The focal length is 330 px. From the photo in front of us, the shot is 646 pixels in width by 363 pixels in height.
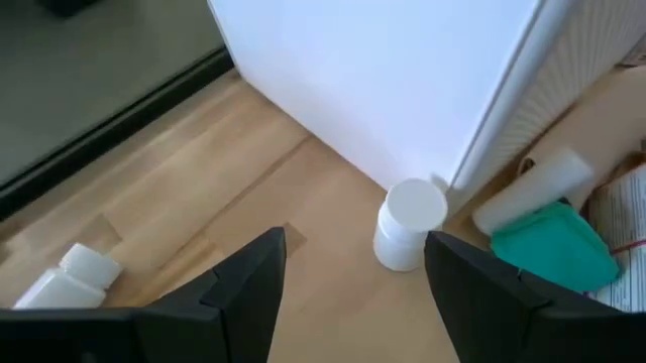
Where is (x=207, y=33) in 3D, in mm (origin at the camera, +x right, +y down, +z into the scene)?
(-142, -182, 390)

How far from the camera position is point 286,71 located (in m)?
0.25

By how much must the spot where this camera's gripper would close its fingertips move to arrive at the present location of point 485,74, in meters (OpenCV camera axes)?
(0.053, -0.063, 0.018)

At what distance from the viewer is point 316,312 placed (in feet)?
0.75

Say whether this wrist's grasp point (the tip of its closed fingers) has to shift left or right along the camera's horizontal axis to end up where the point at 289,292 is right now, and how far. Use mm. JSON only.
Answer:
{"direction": "left", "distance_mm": 37}

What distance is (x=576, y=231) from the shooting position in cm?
19.2

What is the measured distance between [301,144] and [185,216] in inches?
4.70

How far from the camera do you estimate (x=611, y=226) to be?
0.21 metres

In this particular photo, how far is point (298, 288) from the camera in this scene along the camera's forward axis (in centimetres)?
23.8

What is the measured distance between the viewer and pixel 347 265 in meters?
0.24

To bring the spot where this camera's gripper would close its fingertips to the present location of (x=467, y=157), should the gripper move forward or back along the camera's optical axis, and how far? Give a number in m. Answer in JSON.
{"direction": "forward", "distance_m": 0.058}

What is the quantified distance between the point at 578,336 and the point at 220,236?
0.25m

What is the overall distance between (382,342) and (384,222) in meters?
0.08

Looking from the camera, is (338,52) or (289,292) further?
(289,292)

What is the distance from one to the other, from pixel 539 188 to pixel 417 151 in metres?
0.09

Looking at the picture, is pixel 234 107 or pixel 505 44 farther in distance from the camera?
pixel 234 107

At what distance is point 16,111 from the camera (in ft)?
1.15

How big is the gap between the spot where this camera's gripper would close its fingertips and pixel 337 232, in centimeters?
15.0

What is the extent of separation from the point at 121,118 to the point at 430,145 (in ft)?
0.97

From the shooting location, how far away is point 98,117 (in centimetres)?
32.8

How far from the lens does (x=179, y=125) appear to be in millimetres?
328

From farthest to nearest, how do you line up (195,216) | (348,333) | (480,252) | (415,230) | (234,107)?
(234,107)
(195,216)
(348,333)
(415,230)
(480,252)

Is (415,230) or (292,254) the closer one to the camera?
(415,230)

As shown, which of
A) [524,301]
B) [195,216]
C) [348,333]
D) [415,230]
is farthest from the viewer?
[195,216]

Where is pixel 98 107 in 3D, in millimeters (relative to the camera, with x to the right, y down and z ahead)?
(-237, -81, 338)

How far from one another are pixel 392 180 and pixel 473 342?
177mm

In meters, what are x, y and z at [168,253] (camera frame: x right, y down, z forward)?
(-0.125, 0.055, 0.257)
